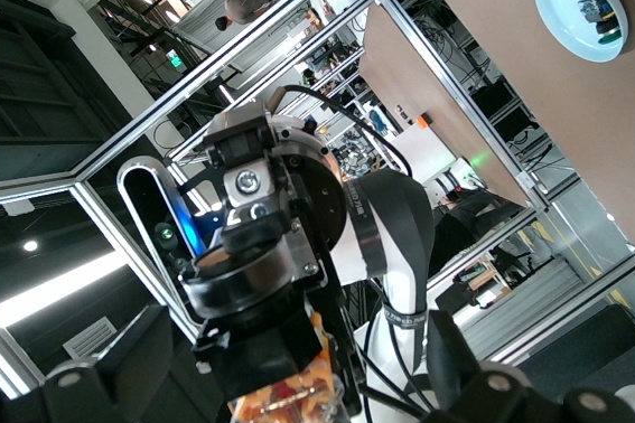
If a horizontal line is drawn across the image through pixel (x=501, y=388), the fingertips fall above it.
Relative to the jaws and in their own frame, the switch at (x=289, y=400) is 0.003 metres to the left, 0.014 metres down and 0.028 metres back.
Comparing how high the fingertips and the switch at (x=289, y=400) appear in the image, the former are higher.
